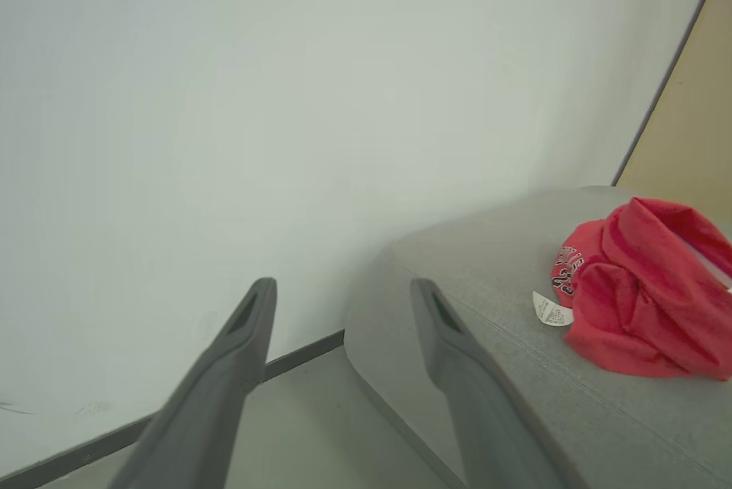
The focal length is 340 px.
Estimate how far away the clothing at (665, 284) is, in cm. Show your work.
True span ~ 17.0 cm
Edge pixels: (661, 376), (669, 202)
Apparent span = sqrt((669 - 661)**2 + (376 - 202)**2) = 174 px
Distance = focal length * true span / apparent span = 340 * 17.0 / 174 = 33.2 cm
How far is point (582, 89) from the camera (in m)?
0.872
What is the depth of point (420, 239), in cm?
52.6
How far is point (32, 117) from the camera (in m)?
0.283
